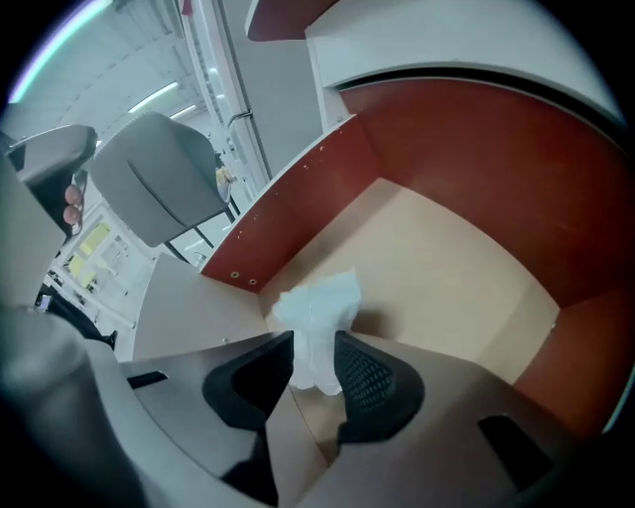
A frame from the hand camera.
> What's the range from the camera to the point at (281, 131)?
about 38.1 centimeters
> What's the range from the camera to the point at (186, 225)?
about 45.1 centimeters
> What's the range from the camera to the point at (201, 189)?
about 39.2 centimeters
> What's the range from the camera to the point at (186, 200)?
about 38.8 centimeters
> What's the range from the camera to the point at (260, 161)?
about 41.2 centimeters
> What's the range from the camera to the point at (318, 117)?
about 39.7 centimeters
